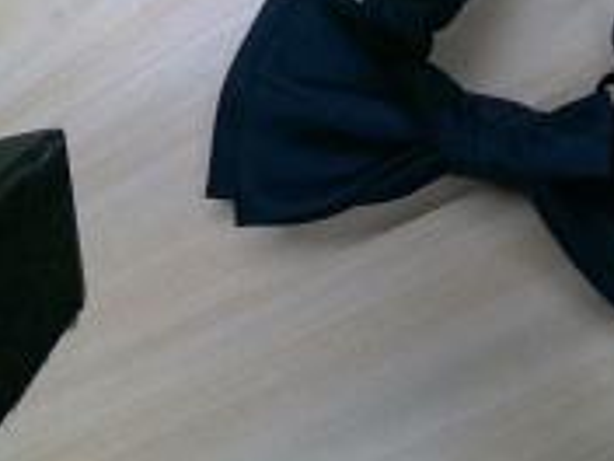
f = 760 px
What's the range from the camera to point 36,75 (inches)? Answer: 7.3 in
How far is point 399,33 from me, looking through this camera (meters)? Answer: 0.137 m
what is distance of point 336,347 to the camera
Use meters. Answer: 0.168 m
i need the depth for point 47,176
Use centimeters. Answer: 8.9 cm
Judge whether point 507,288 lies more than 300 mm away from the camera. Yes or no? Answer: No
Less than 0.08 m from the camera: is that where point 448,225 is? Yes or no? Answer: No
